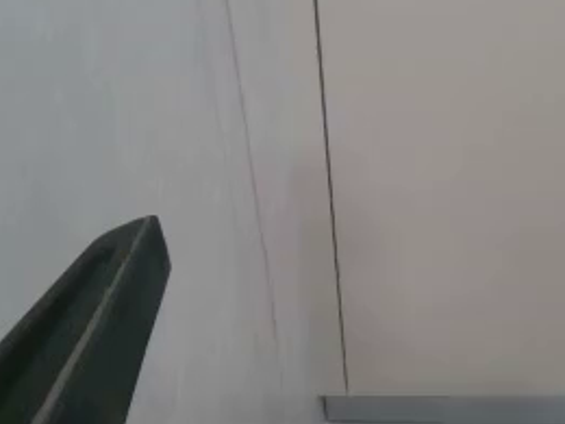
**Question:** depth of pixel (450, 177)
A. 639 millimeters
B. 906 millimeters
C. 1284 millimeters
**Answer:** A. 639 millimeters

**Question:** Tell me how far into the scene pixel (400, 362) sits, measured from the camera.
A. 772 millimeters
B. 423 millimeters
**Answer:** A. 772 millimeters

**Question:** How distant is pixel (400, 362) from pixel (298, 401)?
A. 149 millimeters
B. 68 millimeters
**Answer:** A. 149 millimeters

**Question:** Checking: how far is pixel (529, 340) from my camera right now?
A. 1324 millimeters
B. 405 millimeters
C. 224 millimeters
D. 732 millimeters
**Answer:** D. 732 millimeters

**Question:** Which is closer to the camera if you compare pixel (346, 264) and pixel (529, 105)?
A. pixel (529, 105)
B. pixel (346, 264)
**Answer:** A. pixel (529, 105)

